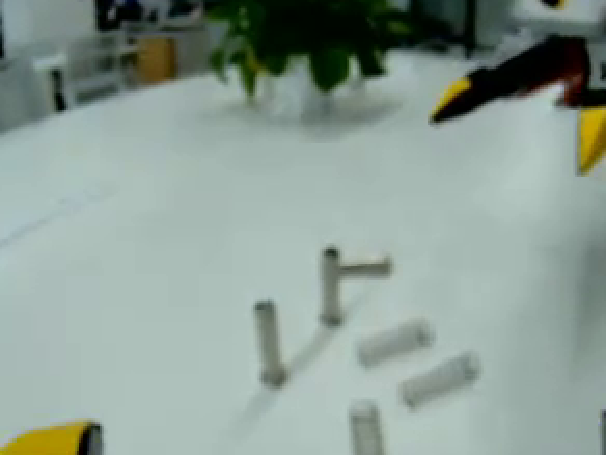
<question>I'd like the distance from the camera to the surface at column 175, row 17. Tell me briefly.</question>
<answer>Its depth is about 515.3 cm.</answer>
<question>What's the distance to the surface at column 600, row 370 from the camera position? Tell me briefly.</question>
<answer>Approximately 24.0 cm.</answer>
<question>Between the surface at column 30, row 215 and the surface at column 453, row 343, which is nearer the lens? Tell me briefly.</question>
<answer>The surface at column 453, row 343, I think.</answer>
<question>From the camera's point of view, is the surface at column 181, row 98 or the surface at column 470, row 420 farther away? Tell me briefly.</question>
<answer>The surface at column 181, row 98 is further away.</answer>
